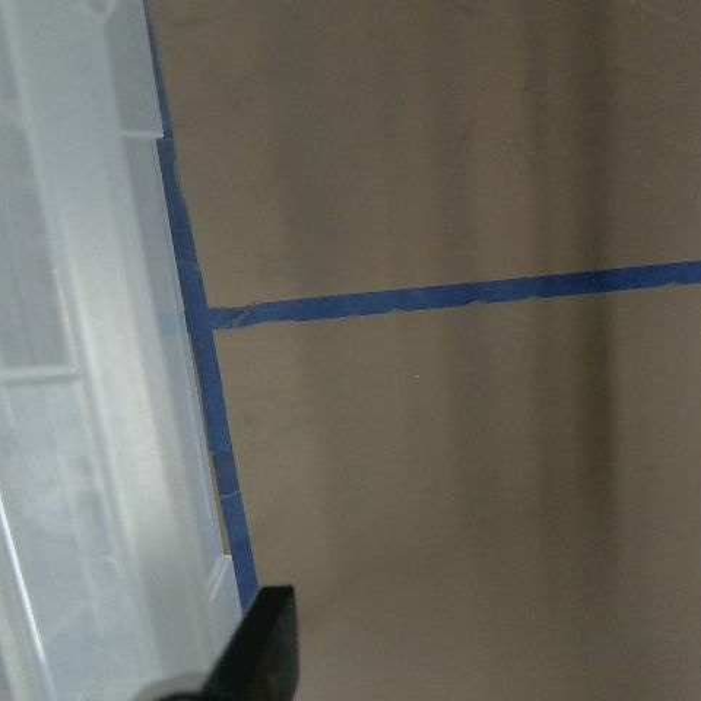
Question: the blue tape grid at (472,292) relative to the jaws, all three axes please
Answer: Left: 0.0cm, then up: 6.7cm, then forward: 15.0cm

